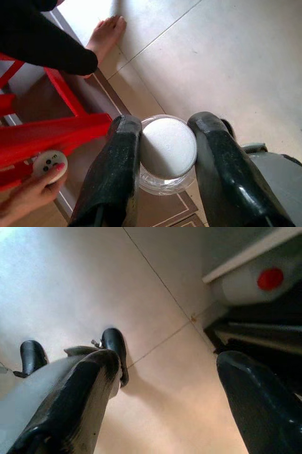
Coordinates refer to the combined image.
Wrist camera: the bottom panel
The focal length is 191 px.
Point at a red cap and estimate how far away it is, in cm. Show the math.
Pixel: (270, 279)
Endpoints: (266, 270), (274, 289)
Apparent span = sqrt((274 - 266)**2 + (289 - 270)**2) = 21 px
Real span ~ 4.4 cm
Depth = focal length * real span / apparent span = 191 * 4.4 / 21 = 40.0 cm
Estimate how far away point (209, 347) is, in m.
0.652
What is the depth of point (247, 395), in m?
0.073
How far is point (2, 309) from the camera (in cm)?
59.3
